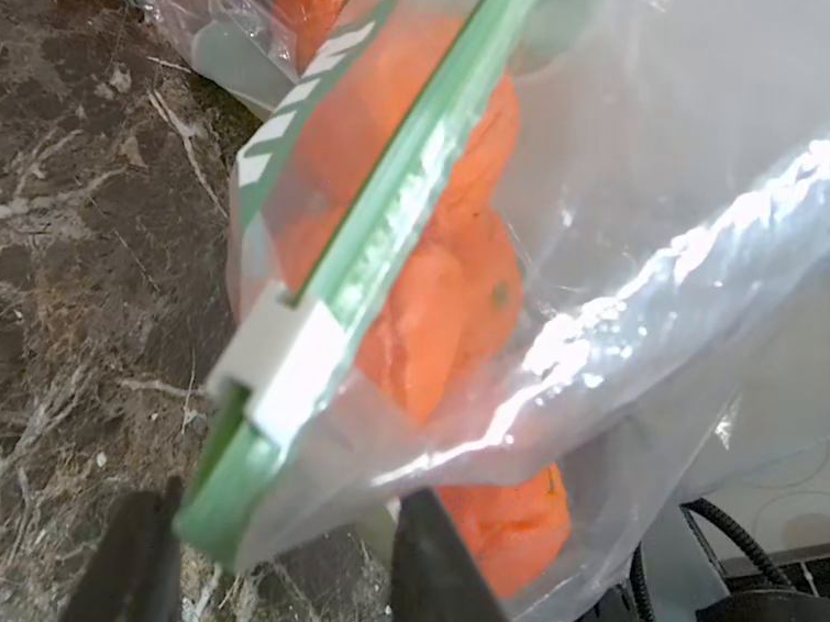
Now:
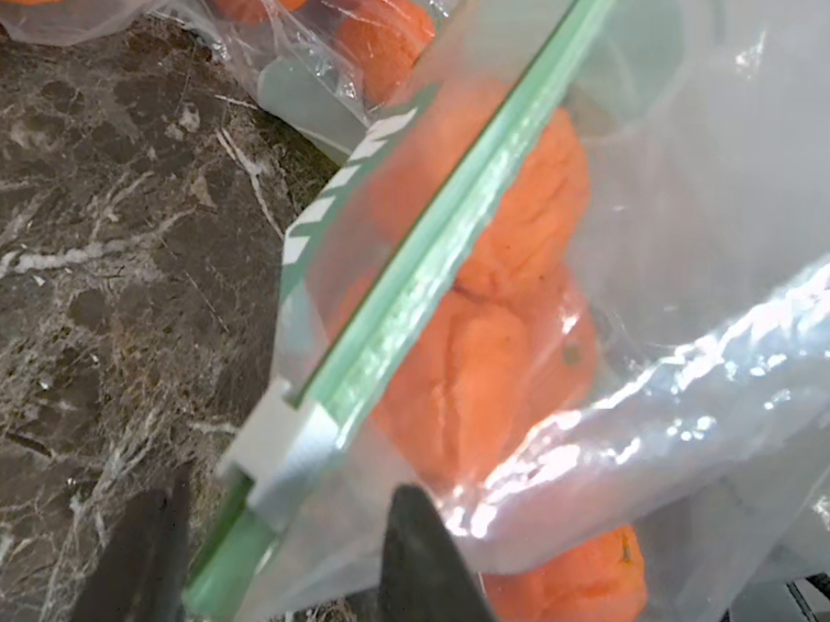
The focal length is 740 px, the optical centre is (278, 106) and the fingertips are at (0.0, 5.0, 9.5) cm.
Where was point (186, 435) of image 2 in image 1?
[114, 392]
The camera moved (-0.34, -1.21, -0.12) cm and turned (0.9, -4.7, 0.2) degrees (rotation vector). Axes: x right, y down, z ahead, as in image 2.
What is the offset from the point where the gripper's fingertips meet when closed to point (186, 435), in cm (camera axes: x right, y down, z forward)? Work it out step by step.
In image 1: (114, 392)
Lens distortion: small, but non-square pixels can throw off triangulation
Estimated depth ≈ 27.8 cm
Right of the camera ≈ -3.5 cm
Down from the camera ≈ 11.6 cm
Offset = (right, down, depth) - fingertips = (-3.5, 11.6, 27.8) - (0.0, 5.0, 9.5) = (-3.5, 6.6, 18.3) cm
Between the fingers? no
